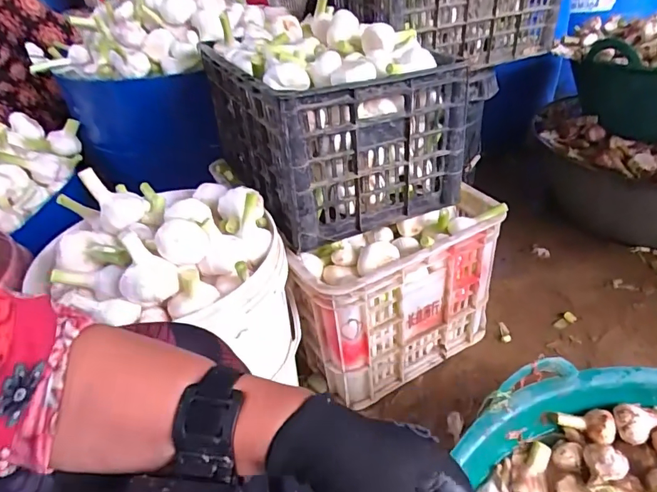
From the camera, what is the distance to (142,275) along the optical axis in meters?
0.52

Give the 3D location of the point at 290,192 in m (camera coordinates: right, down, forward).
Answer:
(-0.051, -0.073, 0.659)

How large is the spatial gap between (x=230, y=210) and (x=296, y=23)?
14.34 inches

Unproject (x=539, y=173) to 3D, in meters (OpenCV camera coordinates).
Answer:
(0.556, -0.191, 1.203)

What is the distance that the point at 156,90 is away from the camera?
1.03 metres

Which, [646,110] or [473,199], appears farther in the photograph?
[646,110]

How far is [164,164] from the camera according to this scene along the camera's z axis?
3.523ft

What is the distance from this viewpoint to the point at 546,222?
1.13 metres

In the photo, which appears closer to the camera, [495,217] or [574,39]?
[495,217]

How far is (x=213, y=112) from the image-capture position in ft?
3.25

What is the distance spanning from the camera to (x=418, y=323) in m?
0.79

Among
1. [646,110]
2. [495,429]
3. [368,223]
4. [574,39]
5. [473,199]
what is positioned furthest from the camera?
[574,39]

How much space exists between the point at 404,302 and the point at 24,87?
51.10 inches

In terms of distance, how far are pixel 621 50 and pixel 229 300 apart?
40.34 inches

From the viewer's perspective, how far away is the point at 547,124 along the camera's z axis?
129.1 cm

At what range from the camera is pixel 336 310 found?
2.214 feet

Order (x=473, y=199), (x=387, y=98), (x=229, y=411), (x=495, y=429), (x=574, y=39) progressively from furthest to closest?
(x=574, y=39) → (x=473, y=199) → (x=387, y=98) → (x=495, y=429) → (x=229, y=411)

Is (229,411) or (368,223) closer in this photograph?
(229,411)

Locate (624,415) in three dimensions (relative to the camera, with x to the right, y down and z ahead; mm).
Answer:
(388, 222, 572)

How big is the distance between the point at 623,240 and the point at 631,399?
599 mm

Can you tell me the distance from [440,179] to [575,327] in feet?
1.47

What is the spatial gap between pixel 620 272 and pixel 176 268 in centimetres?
95.7

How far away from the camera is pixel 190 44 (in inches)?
39.32
